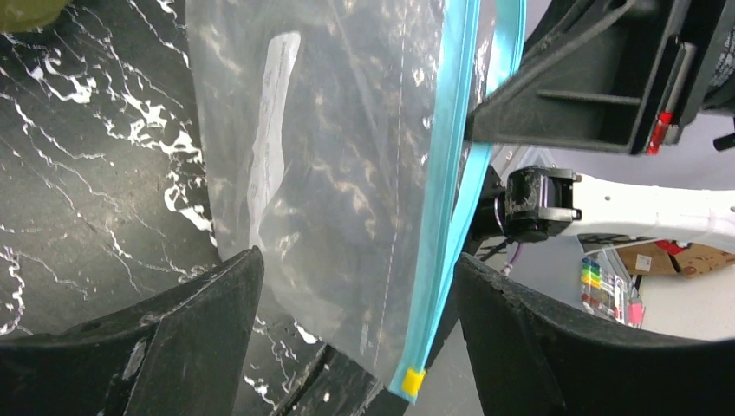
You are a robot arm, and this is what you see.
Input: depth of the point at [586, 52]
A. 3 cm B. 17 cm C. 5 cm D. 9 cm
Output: B
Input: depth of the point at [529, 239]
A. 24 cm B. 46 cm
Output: B
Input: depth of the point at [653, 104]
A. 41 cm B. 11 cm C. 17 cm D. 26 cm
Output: C
